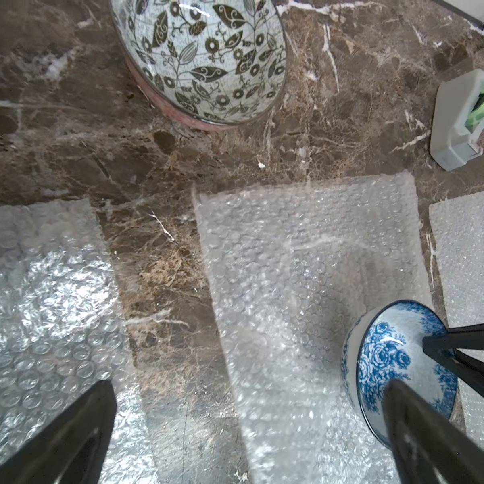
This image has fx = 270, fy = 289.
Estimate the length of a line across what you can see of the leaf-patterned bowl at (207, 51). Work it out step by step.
Physical size: about 10.8 cm
Edge pixels: (128, 64), (286, 64)
Apparent size = 286 - 128 = 158 px
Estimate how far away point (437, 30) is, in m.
0.411
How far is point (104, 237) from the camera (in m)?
0.185
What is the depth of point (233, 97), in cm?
21.9
